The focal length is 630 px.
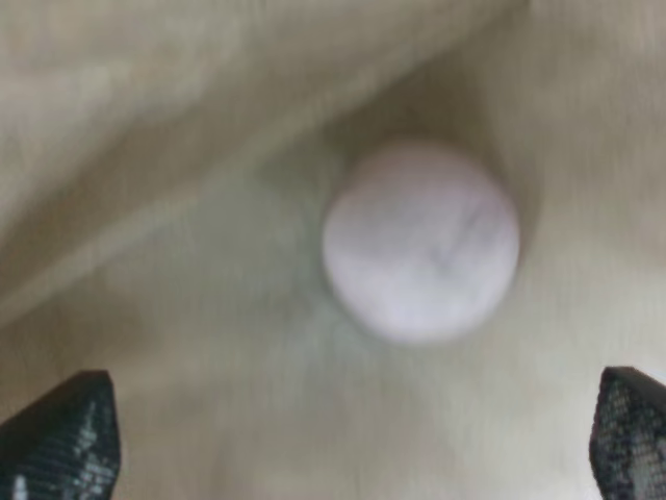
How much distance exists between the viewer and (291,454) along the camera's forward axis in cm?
23.3

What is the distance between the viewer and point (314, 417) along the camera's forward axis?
233 mm

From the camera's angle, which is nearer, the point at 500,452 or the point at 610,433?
the point at 610,433

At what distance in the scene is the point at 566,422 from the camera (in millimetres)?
220

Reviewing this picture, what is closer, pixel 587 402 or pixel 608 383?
pixel 608 383

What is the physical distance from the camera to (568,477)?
21.8cm

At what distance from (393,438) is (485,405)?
0.04 metres

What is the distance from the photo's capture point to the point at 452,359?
0.23m

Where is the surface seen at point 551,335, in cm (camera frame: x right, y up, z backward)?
(7.6, -3.0, -22.3)

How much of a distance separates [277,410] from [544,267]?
11.0 cm

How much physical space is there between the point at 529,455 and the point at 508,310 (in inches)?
1.97

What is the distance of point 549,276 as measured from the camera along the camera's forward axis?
0.736 feet

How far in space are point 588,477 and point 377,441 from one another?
7.2cm

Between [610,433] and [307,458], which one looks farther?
[307,458]

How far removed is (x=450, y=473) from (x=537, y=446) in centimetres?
3.2

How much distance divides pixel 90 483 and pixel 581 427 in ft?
0.56

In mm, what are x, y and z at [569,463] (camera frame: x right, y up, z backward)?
(80, -72, -219)

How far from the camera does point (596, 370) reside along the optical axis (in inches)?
8.66

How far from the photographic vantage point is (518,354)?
8.85 inches

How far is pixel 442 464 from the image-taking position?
22.5 cm

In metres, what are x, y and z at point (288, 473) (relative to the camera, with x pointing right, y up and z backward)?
(-0.017, -0.081, -0.233)
